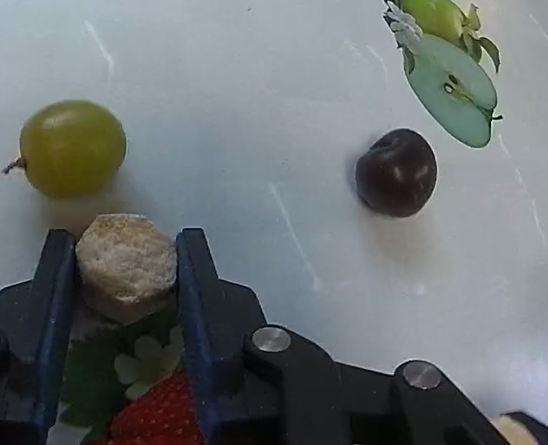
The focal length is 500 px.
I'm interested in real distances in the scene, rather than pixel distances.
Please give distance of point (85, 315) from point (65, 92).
6.8 cm
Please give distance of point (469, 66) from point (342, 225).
12.1 cm
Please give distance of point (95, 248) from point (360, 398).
6.8 cm
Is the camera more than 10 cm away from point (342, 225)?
Yes
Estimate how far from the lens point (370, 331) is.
15.4 cm
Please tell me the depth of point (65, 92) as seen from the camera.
13.8 cm
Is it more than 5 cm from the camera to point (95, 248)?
Yes
